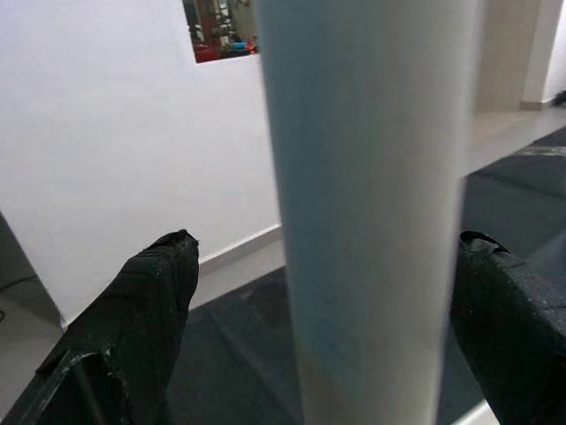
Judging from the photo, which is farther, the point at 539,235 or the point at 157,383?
the point at 539,235

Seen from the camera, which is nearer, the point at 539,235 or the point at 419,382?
the point at 419,382

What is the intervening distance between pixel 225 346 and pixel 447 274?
10.24 inches

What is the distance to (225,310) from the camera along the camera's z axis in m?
0.34

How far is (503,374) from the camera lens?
7.2cm

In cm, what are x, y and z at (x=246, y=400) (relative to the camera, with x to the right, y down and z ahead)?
(-2.7, 14.0, 25.9)

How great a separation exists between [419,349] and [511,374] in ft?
0.06

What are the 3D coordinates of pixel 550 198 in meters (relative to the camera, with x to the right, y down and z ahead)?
(0.347, -0.011, 0.467)

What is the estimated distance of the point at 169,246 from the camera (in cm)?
9.4

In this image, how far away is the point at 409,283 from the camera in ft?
0.25

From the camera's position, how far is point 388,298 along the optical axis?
0.245 ft

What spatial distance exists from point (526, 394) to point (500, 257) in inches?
1.08

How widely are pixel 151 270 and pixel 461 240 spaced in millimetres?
74

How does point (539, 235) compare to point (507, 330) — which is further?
point (539, 235)

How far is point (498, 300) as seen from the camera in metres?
0.07

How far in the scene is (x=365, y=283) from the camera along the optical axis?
7.2 cm

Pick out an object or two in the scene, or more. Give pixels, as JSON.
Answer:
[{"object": "blue leg", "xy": [370, 204]}]

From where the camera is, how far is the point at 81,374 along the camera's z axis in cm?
5.8
